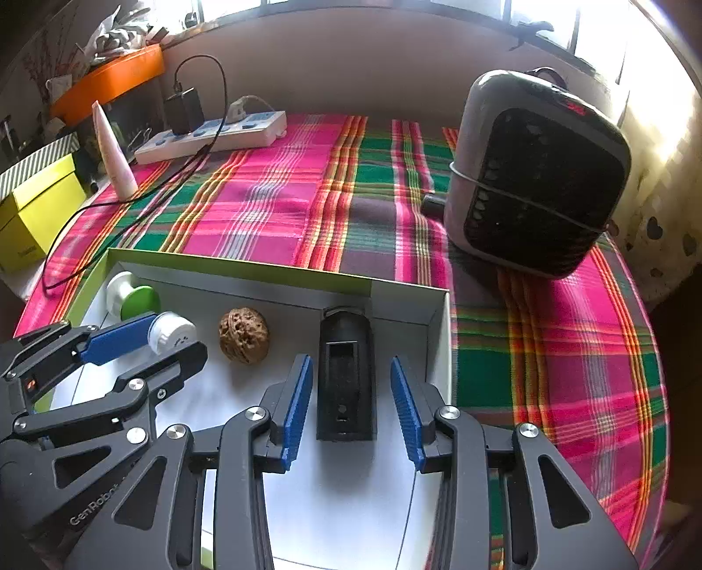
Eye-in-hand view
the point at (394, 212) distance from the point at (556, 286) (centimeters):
14.8
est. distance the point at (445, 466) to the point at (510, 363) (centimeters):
10.2
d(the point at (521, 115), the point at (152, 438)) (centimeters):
21.0
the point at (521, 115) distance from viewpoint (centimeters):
9.2
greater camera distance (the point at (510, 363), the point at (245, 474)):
point at (510, 363)
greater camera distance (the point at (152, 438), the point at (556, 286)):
point at (556, 286)
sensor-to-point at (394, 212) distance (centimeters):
20.3
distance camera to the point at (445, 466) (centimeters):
6.4
